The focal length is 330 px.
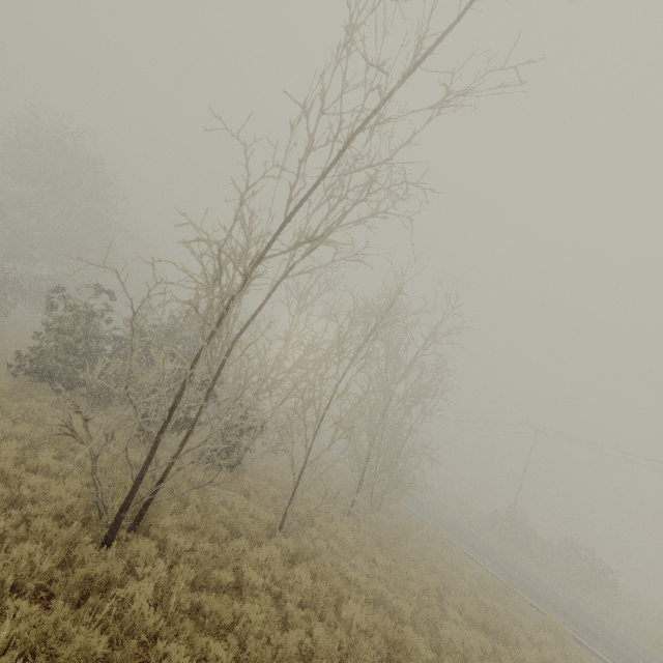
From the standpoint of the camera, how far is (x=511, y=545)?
1188 inches

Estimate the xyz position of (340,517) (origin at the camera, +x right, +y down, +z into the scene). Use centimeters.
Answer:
(40, 835, 1489)

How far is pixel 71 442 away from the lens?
9.73 meters

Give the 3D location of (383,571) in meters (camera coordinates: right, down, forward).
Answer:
(1.74, 7.99, 11.04)

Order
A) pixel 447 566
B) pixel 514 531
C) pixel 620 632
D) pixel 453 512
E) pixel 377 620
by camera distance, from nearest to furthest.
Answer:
pixel 377 620, pixel 447 566, pixel 620 632, pixel 514 531, pixel 453 512

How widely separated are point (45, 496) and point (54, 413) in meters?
6.21

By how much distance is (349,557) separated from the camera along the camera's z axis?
1076 cm

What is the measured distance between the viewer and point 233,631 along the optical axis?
5762 mm

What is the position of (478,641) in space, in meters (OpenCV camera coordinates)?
(3.87, 8.20, 8.76)

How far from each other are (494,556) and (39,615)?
24.9m

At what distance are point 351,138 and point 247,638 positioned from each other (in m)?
8.98

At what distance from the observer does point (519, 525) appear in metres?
31.7

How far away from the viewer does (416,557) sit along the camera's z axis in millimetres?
13602

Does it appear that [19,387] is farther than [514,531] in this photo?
No

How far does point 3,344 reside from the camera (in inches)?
704

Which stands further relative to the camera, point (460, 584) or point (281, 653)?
point (460, 584)

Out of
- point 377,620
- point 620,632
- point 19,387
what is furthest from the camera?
point 620,632

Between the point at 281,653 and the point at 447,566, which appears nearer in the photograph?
the point at 281,653

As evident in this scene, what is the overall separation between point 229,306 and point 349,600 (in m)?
7.49

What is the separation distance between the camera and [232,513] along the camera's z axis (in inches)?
387
